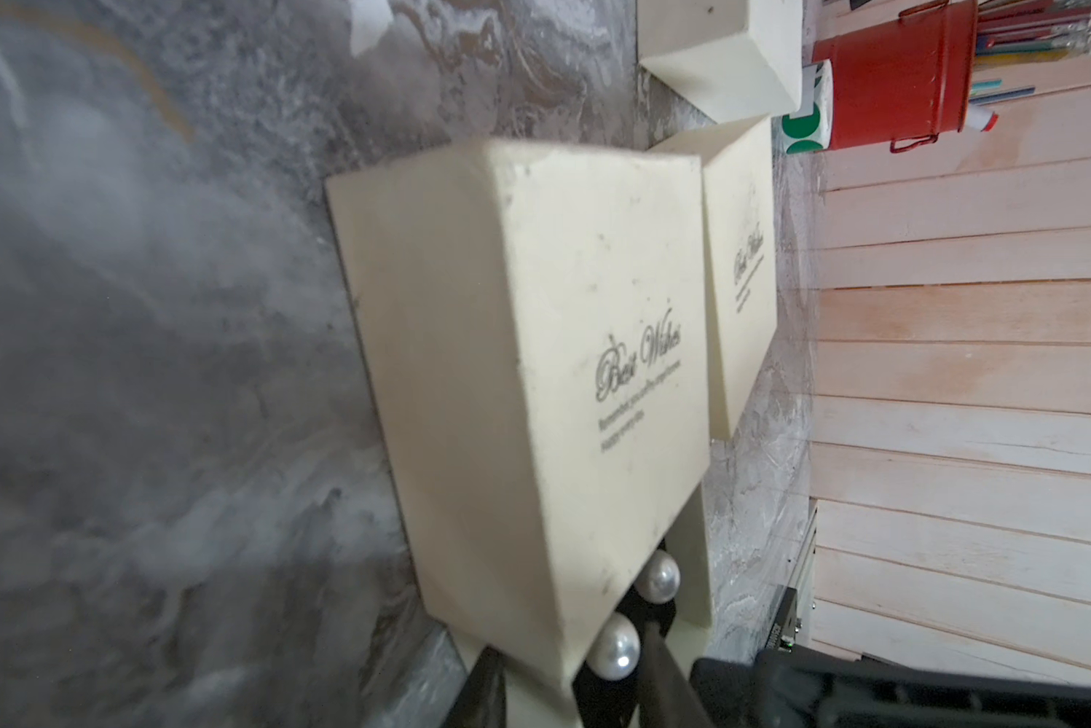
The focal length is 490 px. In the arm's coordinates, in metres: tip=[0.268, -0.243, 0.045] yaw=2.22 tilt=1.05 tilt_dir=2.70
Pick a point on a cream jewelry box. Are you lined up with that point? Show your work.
Cream jewelry box: at (532, 388)
Going straight down, the gripper lands at: (466, 616)
Offset right in the image ≈ -0.024 m (measured in the arm's xy plane; from this camera angle, the point appears right of the landing spot)
Offset up in the image ≈ 0.051 m
Image right, in the arm's axes = (cos(yaw), sin(yaw)) = (cos(2.22), sin(2.22)) = (-0.605, 0.797)
Image up, in the arm's axes = (-sin(yaw), cos(yaw)) = (-0.797, -0.605)
Move = offset right × image right + offset up × image up = -0.024 × (-0.605, 0.797) + 0.051 × (-0.797, -0.605) = (-0.026, -0.050) m
Target = tip + move = (0.268, -0.243) + (-0.026, -0.050) = (0.242, -0.293) m
Length of the move = √((-0.026)² + (-0.050)²) = 0.056 m
Lined up (within 0.02 m)? 0.056 ≥ 0.02, so no
